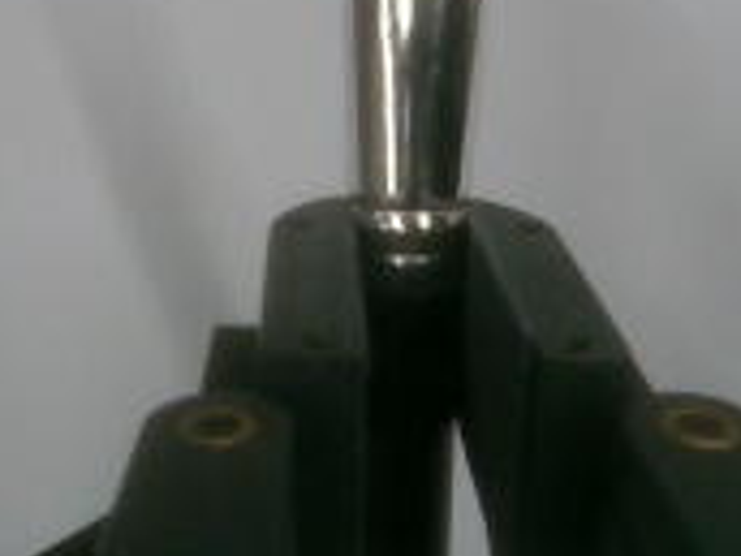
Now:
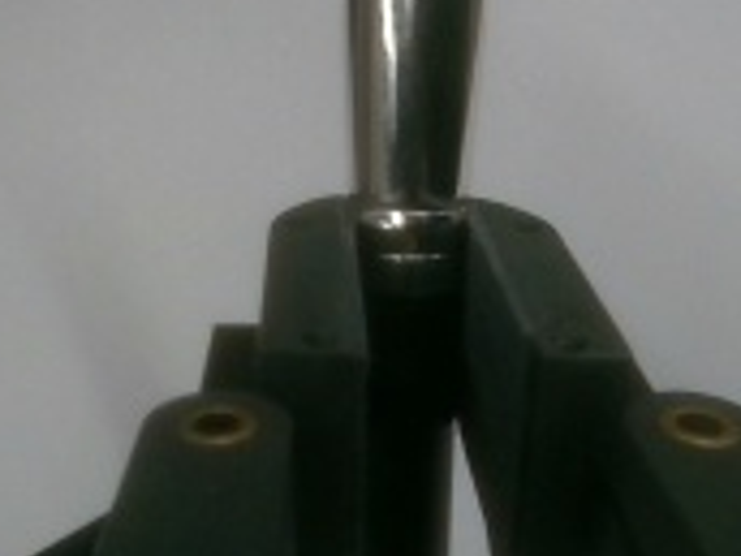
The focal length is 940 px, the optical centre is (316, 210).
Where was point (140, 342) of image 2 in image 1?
[34, 71]
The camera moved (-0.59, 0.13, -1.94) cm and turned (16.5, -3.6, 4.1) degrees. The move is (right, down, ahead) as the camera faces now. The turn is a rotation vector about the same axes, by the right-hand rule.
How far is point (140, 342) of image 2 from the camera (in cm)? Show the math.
In image 1: (34, 71)
Lens distortion: small
Corrected for the turn = (34, 71) rotated by (-16.5, 3.6, -4.1) degrees = (98, 362)
Parallax in x = 98 - 140 = -42 px
Pixels from centre = 98 - 316 = -218 px
Depth = (focal length × move right - pixels from centre × move ahead) / parallax = (940 × (-0.59) - (-218) × (-1.94)) / (-42) = (-554.6 - 422.92) / (-42) = -977.52 / (-42) = 23.3 cm
